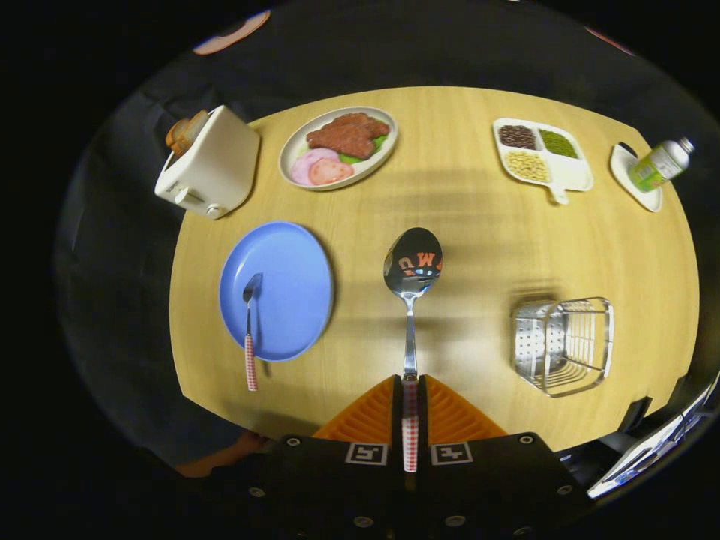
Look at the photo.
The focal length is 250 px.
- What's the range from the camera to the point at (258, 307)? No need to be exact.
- From the viewpoint of this photo, the point at (258, 307) is 35 centimetres away.
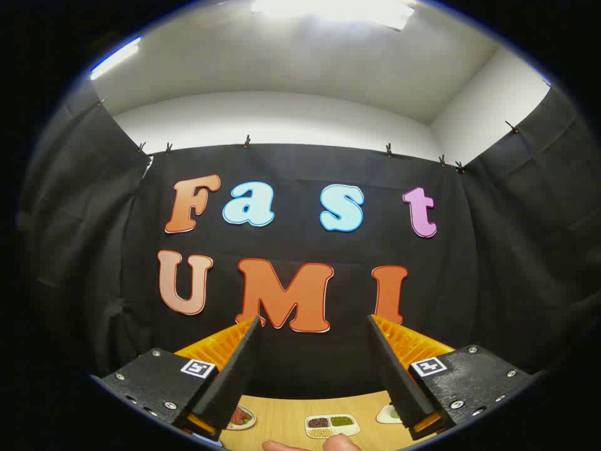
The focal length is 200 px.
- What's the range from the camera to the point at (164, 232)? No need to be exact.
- From the viewpoint of this photo, the point at (164, 232) is 83 centimetres away.
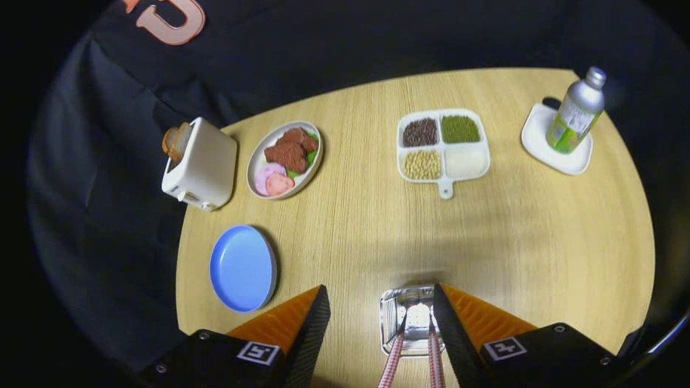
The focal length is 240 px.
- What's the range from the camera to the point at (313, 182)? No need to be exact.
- From the viewpoint of this photo, the point at (313, 182) is 50 centimetres away.
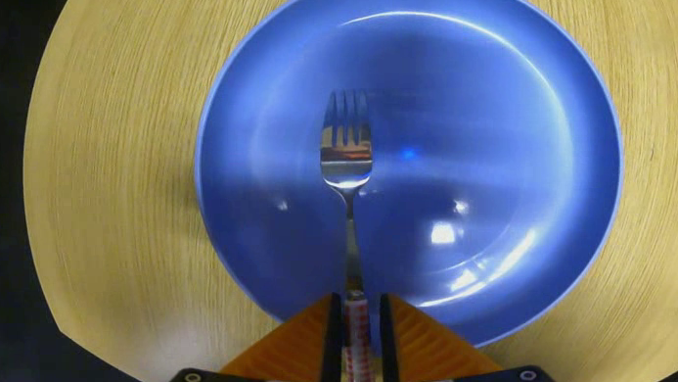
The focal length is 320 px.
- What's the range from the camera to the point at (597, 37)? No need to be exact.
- From the viewpoint of this photo, the point at (597, 37) is 13 centimetres away.
